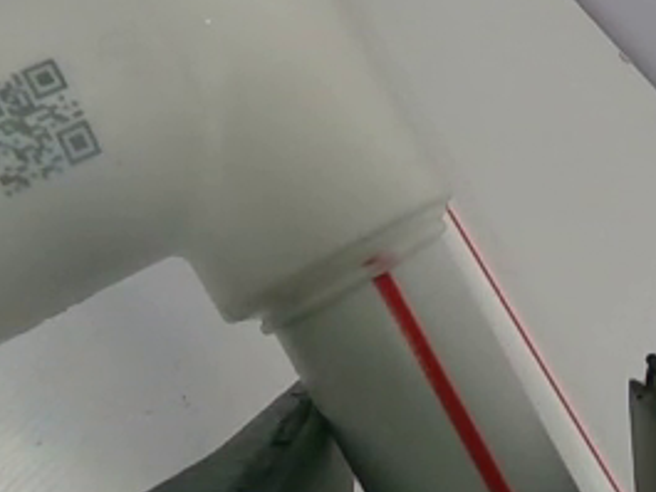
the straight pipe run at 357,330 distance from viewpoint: 11.8 cm
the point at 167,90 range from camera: 11.1 cm
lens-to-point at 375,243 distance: 11.5 cm
